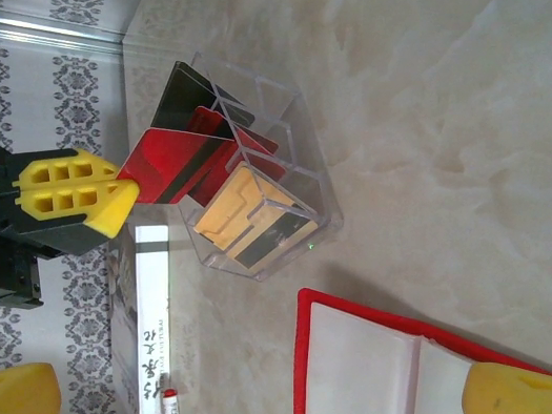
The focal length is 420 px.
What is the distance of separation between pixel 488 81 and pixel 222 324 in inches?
11.51

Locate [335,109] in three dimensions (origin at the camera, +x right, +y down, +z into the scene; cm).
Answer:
(3.4, -5.5, 23.8)

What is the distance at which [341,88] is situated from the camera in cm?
23.4

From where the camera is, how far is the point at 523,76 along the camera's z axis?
15.2 centimetres

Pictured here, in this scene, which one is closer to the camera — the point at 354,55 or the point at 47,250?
the point at 354,55

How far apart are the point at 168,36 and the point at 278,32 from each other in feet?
0.804

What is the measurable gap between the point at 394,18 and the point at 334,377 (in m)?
0.184

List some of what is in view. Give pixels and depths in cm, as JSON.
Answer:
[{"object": "red credit card", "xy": [170, 166], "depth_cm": 24.9}]

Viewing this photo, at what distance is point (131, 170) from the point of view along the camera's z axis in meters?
0.241

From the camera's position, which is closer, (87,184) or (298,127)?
(87,184)

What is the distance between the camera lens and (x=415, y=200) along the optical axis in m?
0.192

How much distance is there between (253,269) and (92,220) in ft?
0.381

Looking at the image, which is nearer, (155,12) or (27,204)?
(27,204)

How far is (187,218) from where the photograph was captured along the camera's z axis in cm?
29.8

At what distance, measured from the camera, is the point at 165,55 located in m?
0.496

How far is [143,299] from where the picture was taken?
489 millimetres

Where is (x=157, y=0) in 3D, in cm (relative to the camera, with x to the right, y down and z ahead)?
(-14.8, -25.6, 51.9)

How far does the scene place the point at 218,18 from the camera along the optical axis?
1.206ft
